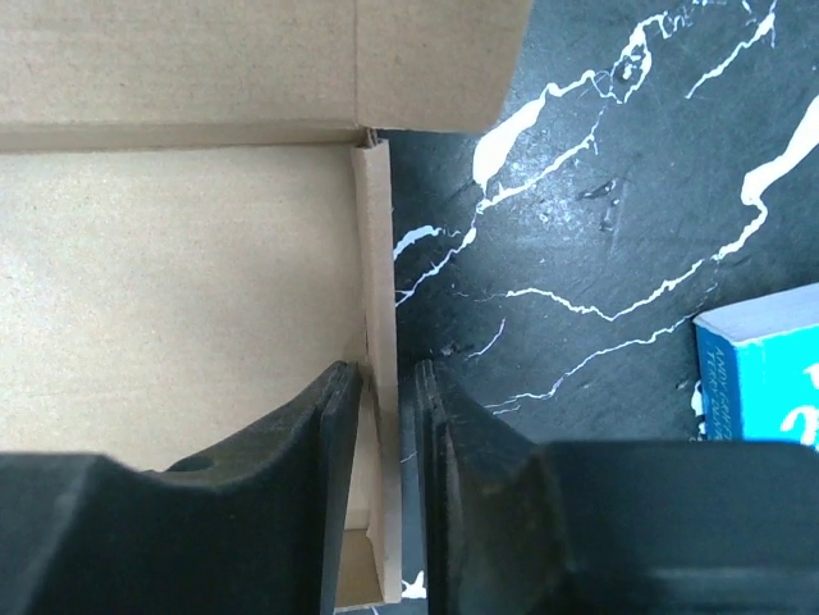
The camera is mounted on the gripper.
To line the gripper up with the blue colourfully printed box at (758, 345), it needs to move 9.6 cm to the right.
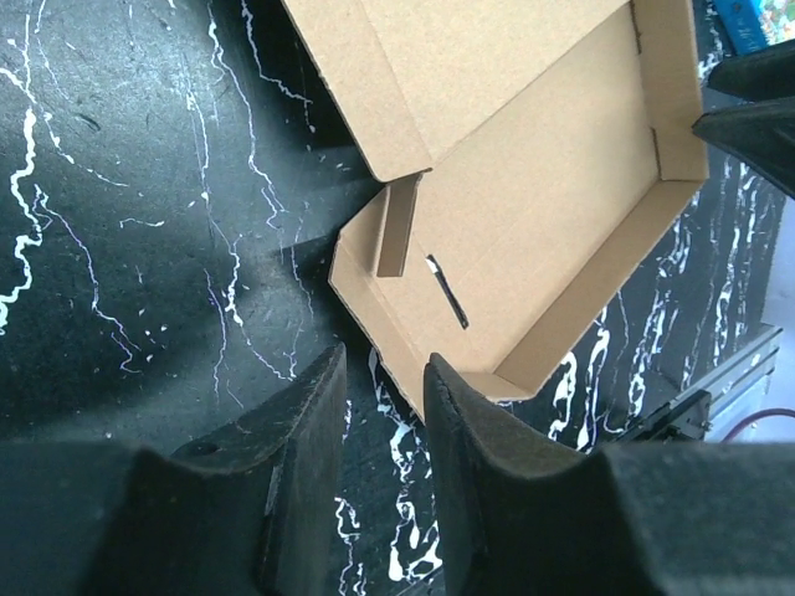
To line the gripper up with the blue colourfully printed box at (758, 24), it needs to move 25.5 cm to the right.
